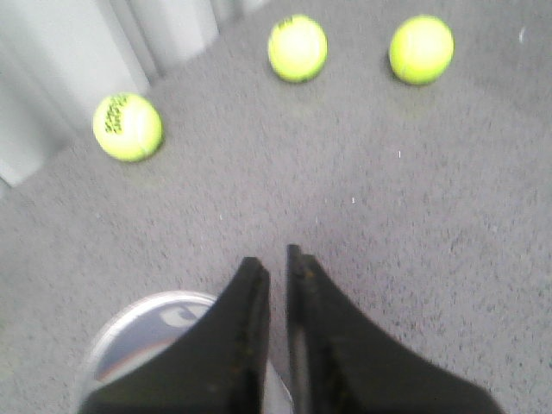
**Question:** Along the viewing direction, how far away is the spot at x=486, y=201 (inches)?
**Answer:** about 16.3 in

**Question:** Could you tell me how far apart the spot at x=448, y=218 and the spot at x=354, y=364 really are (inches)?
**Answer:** about 14.7 in

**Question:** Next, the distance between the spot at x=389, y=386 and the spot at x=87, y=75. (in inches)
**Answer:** about 19.7 in

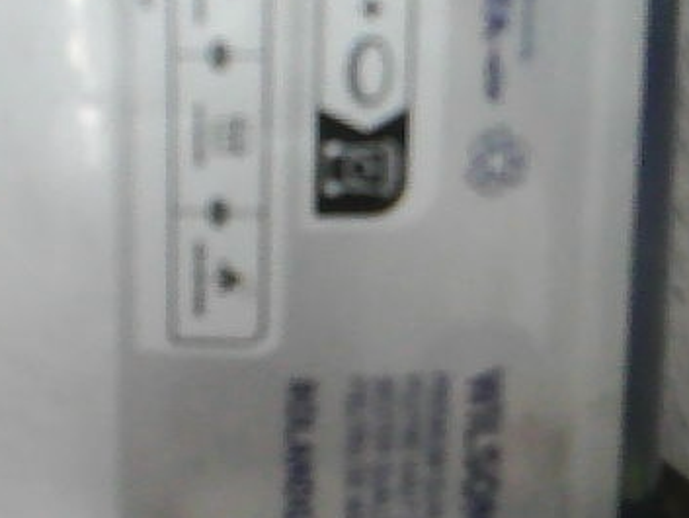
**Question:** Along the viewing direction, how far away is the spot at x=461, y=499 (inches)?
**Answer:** about 2.4 in

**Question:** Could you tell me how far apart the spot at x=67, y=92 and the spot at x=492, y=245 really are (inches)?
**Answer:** about 1.1 in

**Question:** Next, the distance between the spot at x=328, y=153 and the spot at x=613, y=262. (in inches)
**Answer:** about 0.8 in

